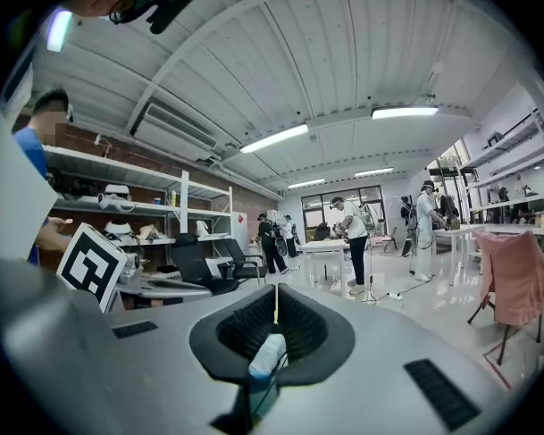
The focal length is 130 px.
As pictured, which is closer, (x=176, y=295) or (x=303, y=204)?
(x=176, y=295)

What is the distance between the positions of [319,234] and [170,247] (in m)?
4.486

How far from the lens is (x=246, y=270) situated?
87.79 inches

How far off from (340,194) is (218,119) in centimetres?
520.8

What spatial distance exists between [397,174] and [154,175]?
753.5 centimetres

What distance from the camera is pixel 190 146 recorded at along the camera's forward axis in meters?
2.146

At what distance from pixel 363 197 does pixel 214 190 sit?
5.554m

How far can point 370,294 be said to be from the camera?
1617 mm

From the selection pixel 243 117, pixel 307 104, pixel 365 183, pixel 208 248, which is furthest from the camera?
pixel 365 183

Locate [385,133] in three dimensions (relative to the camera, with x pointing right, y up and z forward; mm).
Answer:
(2666, 1998, 2290)

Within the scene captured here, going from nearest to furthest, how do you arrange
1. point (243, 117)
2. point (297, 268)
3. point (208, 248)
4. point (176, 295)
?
point (176, 295) < point (243, 117) < point (208, 248) < point (297, 268)

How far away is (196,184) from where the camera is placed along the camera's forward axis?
2.101 meters

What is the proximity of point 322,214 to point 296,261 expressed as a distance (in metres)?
2.451

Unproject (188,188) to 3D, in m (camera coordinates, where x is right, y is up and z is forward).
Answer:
(-1.469, 0.518, 2.159)

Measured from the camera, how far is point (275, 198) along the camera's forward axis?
5.884 meters

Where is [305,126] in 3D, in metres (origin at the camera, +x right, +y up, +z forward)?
(0.508, 1.428, 1.840)

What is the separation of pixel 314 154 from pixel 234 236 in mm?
2985

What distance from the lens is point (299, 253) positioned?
5991 mm

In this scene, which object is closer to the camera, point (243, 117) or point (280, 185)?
point (243, 117)

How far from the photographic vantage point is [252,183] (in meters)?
4.110

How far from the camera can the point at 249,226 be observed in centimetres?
449.7

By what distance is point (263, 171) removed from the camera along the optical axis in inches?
169.94

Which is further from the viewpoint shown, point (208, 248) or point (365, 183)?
point (365, 183)
